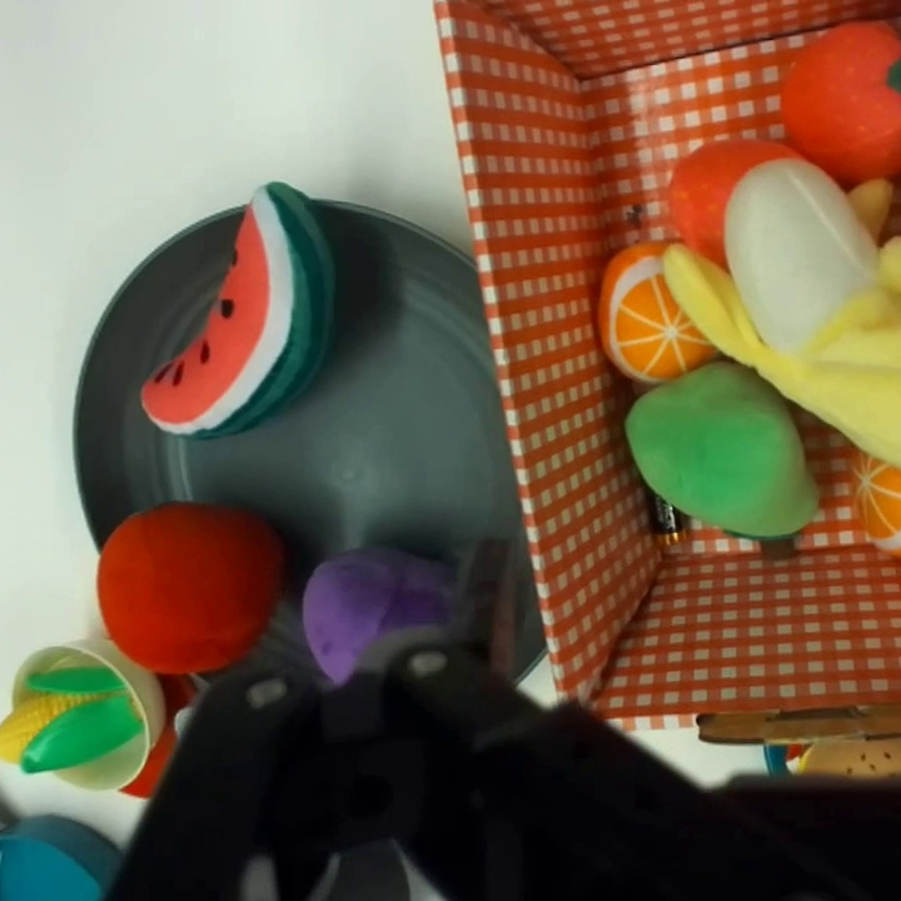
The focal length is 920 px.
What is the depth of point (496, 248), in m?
0.310
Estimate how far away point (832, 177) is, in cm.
32.8
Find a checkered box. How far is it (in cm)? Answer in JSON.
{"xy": [567, 413], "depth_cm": 35.0}
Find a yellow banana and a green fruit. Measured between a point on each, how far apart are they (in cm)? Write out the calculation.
Yellow banana: at (886, 358), depth: about 28.3 cm
Green fruit: at (722, 452), depth: about 33.3 cm
Difference in the image plane: about 5.1 cm
Depth difference = 33.3 - 28.3 = 5.0 cm
Straight-line distance = sqrt(difference in the image plane^2 + depth difference^2) = sqrt(5.1^2 + 5.0^2) = 7.1 cm
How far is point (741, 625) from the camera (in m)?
0.364
